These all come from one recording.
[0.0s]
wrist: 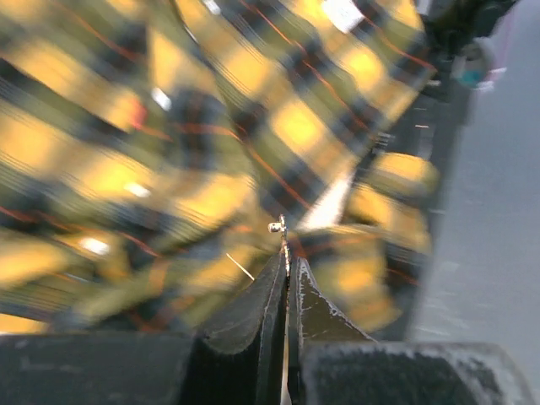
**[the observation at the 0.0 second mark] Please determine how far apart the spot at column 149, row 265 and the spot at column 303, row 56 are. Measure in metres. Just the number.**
0.309

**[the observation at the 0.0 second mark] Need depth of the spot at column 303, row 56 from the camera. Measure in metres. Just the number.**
0.453

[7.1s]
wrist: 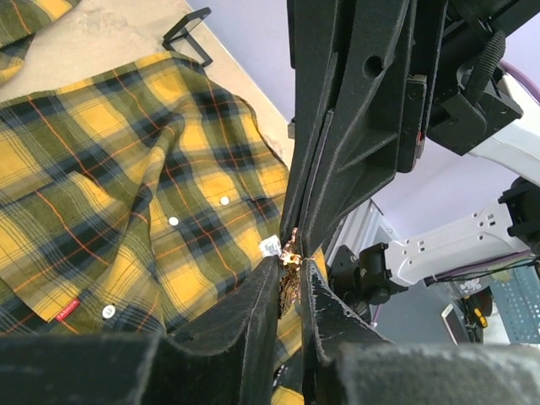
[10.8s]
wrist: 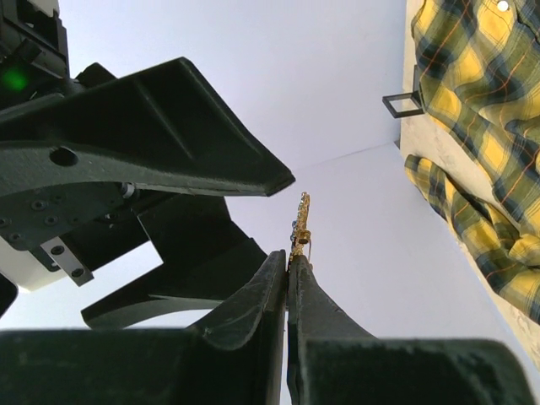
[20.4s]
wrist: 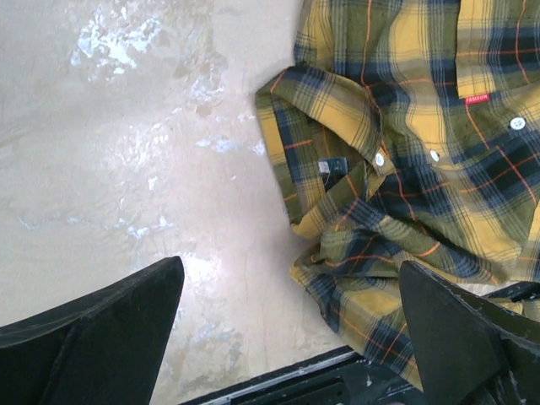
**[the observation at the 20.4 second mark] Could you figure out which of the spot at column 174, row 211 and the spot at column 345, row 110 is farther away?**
spot at column 174, row 211

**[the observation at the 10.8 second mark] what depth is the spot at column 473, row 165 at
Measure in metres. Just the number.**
0.603

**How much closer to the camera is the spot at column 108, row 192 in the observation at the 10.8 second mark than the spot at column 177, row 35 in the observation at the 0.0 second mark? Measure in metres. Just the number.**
0.183

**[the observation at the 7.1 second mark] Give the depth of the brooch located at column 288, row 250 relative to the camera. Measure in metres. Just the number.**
0.140

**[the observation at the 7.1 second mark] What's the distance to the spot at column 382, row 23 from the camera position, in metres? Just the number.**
0.142

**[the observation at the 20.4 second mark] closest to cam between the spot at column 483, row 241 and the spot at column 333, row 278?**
spot at column 483, row 241

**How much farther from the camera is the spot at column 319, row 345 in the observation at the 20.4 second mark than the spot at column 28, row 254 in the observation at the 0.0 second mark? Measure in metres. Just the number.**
0.108

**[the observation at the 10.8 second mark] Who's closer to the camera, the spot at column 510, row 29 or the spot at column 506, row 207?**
spot at column 510, row 29

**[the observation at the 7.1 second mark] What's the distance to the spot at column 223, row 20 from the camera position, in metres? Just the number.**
0.781

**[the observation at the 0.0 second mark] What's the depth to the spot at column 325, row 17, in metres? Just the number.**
0.482

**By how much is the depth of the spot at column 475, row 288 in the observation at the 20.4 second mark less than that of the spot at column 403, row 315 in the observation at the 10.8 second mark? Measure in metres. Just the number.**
0.281

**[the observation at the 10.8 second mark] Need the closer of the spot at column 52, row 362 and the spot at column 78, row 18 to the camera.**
spot at column 52, row 362

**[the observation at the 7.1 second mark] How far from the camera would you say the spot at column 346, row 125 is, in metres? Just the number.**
0.148

